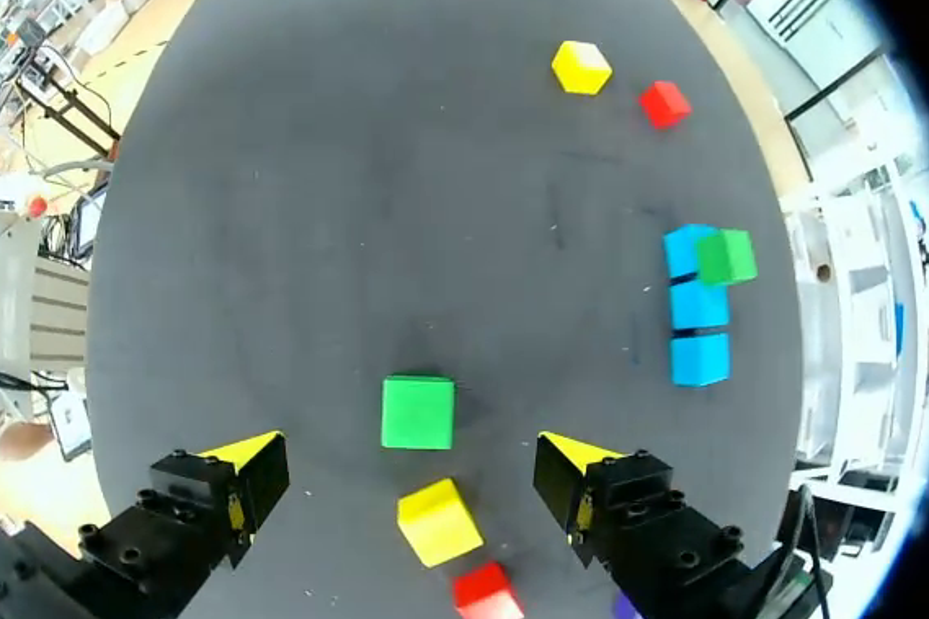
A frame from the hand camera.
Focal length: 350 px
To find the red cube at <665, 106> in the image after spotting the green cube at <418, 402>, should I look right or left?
right
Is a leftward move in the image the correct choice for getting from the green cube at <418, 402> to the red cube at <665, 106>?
no
